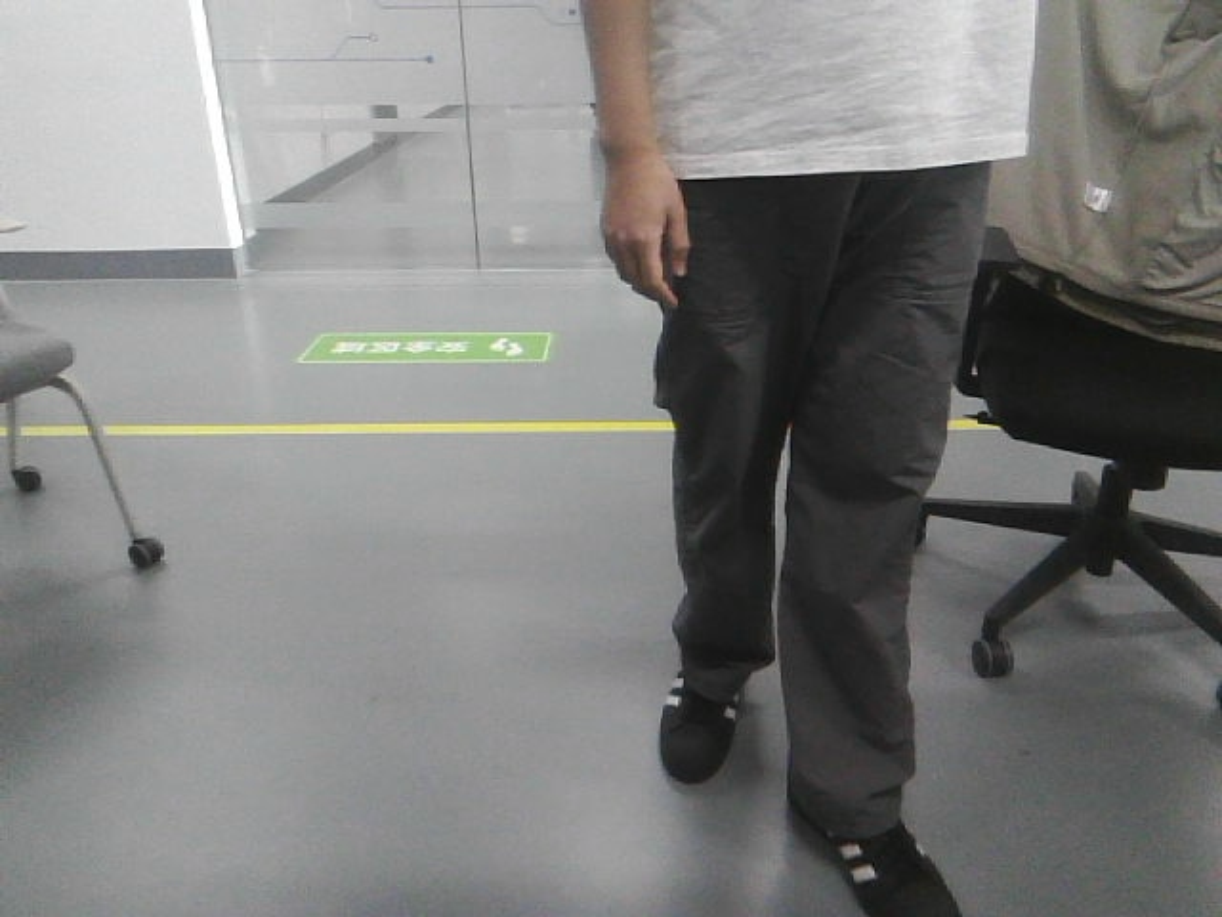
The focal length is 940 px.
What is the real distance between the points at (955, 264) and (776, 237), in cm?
18.0
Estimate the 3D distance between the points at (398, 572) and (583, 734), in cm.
57.3
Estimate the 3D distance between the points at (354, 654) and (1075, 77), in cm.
150.2
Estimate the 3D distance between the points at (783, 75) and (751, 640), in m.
0.75
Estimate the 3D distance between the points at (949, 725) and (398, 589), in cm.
97.5
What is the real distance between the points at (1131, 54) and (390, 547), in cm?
153.8
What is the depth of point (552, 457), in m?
2.19
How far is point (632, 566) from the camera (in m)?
1.80
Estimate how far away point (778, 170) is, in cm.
87.2
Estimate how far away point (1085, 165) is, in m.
1.53
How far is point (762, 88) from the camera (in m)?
0.85
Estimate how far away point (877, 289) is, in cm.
94.3
